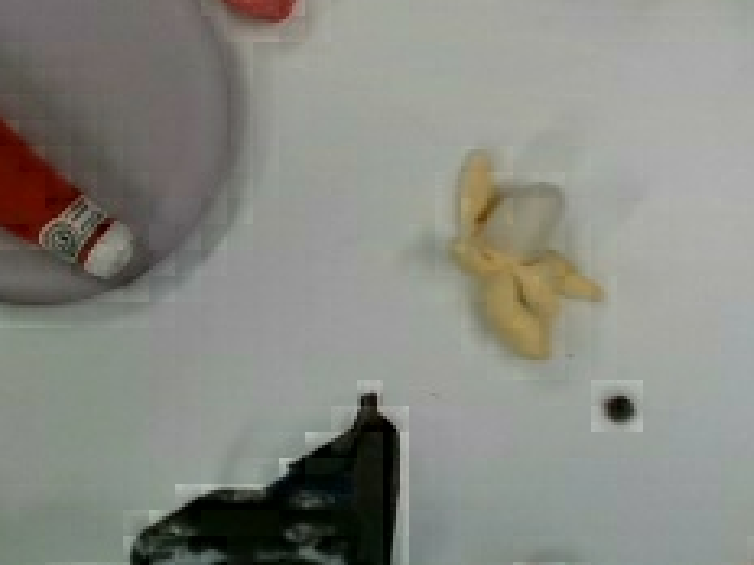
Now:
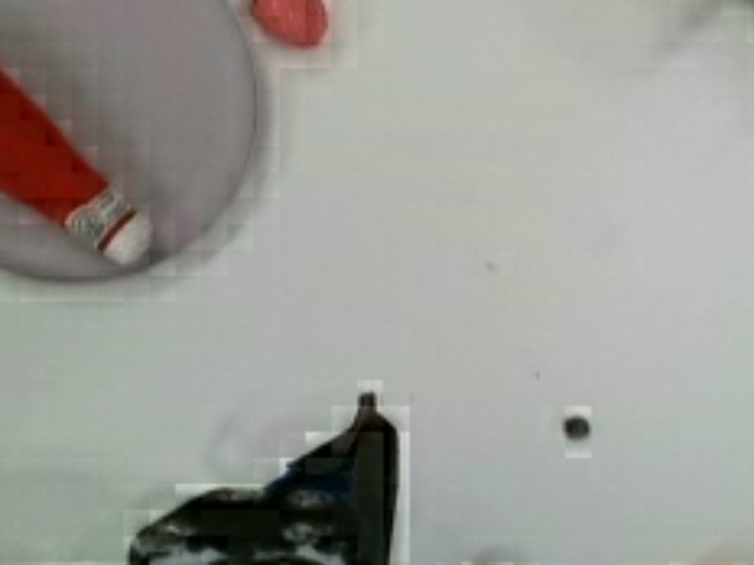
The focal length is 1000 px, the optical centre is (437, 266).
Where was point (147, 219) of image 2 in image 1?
[126, 227]
